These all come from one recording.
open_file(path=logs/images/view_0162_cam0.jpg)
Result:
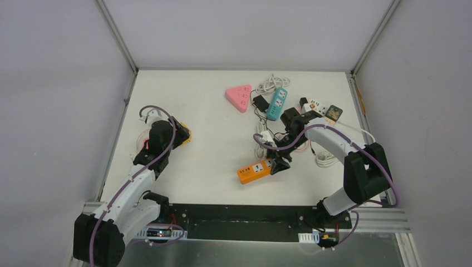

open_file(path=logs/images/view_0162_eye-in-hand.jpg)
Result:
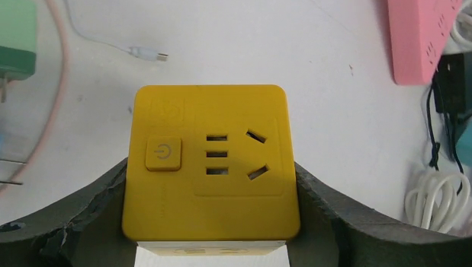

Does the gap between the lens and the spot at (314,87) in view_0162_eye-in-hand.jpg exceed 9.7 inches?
yep
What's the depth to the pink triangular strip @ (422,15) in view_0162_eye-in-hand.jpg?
about 13.0 inches
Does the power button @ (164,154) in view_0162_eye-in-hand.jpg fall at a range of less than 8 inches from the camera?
yep
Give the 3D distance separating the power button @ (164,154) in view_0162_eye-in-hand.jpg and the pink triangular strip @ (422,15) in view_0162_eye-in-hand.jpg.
about 12.8 inches
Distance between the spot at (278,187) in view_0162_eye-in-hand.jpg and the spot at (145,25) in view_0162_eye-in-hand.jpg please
about 7.2 inches
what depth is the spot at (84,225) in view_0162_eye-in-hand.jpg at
about 3.1 inches
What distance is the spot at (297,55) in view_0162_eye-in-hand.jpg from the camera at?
about 12.2 inches
